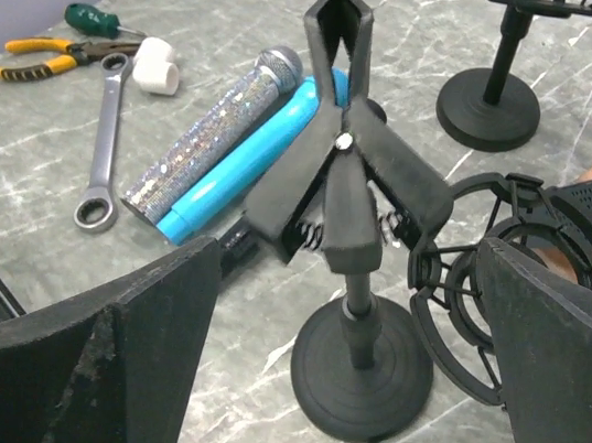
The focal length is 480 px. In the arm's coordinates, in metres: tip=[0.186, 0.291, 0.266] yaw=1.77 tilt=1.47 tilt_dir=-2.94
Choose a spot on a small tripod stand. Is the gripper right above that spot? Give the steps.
Small tripod stand: at (362, 363)
Where the gripper would land: (364, 400)
Offset right in the picture ≈ -0.001 m
Offset up in the picture ≈ 0.023 m
Picture right, in the arm's axes = (cos(yaw), sin(yaw)) = (cos(1.77), sin(1.77)) = (-0.198, 0.980)
Picture up, in the arm's axes = (-sin(yaw), cos(yaw)) = (-0.980, -0.198)
Move = offset right × picture right + offset up × picture up = -0.001 × (-0.198, 0.980) + 0.023 × (-0.980, -0.198) = (-0.022, -0.006) m
Goal = tip + move = (0.186, 0.291) + (-0.022, -0.006) = (0.164, 0.285) m
Distance to move = √((-0.022)² + (-0.006)²) = 0.023 m
Lined up (within 0.02 m)? 0.023 ≥ 0.02, so no
